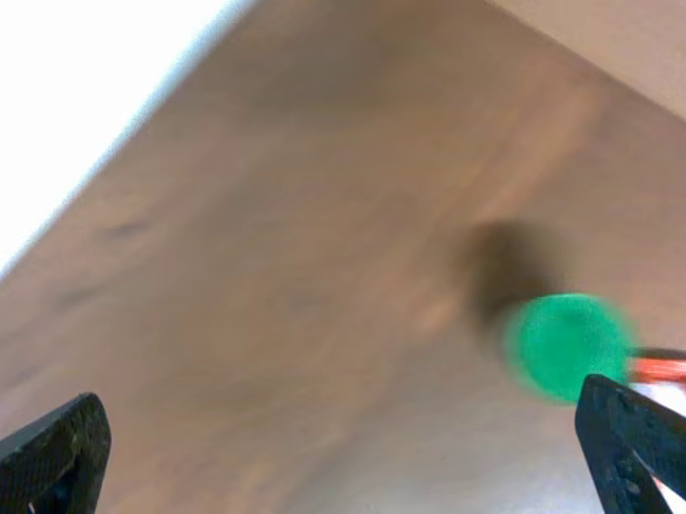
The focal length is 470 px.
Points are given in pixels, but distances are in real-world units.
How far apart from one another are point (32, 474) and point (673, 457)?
98 mm

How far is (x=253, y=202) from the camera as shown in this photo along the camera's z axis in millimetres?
405

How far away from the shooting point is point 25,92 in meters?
0.350

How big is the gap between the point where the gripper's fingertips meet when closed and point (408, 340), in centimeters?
27.9

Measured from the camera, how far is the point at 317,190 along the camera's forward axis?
0.398 meters

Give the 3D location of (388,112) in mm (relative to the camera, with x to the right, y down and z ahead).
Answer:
(38, -125, 399)

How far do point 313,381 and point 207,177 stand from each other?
203mm

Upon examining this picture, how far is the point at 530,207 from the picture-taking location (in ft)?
1.212

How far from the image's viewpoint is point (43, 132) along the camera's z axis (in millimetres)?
385

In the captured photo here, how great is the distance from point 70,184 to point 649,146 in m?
0.505

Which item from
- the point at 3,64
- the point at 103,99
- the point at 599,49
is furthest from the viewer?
the point at 103,99

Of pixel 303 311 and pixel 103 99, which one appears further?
pixel 103 99

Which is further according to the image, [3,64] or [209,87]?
[209,87]

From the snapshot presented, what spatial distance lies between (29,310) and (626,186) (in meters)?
0.525

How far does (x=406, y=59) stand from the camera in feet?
1.326

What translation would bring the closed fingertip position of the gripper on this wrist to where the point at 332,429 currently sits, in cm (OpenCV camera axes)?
(-0.6, 10.1, 27.0)

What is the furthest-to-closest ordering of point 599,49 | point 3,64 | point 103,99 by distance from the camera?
point 103,99 > point 599,49 > point 3,64

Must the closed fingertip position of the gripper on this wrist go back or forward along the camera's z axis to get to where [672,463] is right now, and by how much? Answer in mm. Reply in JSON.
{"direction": "back", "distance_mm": 23}

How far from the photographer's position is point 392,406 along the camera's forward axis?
0.361 m

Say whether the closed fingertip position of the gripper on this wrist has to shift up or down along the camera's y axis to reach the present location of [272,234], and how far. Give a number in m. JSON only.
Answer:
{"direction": "up", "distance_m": 0.054}

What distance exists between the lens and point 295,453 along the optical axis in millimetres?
367

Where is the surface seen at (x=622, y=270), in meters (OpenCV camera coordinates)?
(0.210, 0.010, 0.352)

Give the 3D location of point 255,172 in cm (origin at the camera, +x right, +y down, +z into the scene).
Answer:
(-7.8, -7.5, 41.0)

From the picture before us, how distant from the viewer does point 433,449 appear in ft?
1.155

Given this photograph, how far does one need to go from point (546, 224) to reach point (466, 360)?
12.3 cm

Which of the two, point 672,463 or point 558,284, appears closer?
point 672,463

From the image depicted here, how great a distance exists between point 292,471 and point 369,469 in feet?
0.201
